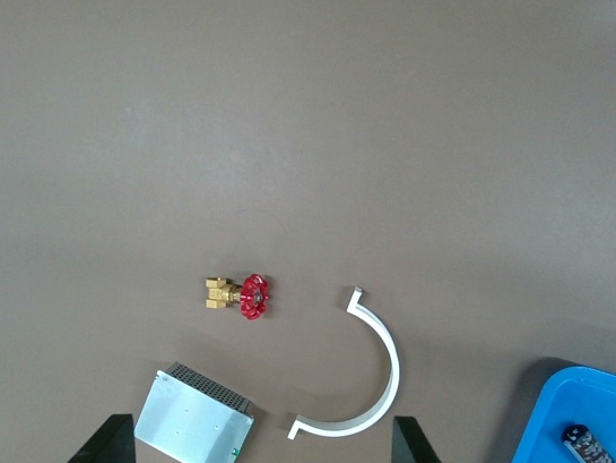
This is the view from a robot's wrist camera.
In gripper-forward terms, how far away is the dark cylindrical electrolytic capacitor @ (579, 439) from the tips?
Something like 28.4 cm.
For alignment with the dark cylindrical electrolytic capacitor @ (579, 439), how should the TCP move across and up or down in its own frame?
You'd move 31.5 cm to the right and 13.8 cm down.
